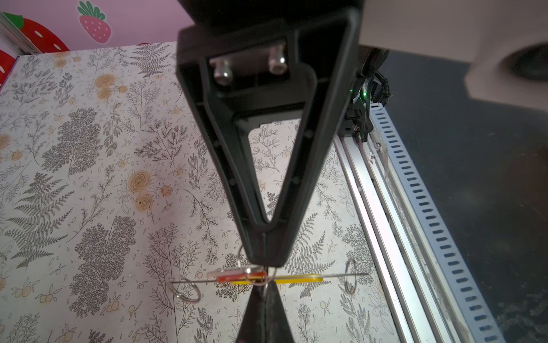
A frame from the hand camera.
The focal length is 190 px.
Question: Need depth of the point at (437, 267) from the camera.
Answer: 28.7 centimetres.

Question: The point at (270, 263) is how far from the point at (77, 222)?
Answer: 39.3 centimetres.

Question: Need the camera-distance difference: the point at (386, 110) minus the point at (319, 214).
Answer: 8.8 centimetres.

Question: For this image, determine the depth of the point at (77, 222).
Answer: 31.3 centimetres.

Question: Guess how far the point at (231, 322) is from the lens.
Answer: 25.9 centimetres.

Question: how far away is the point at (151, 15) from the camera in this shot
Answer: 49.3 centimetres.

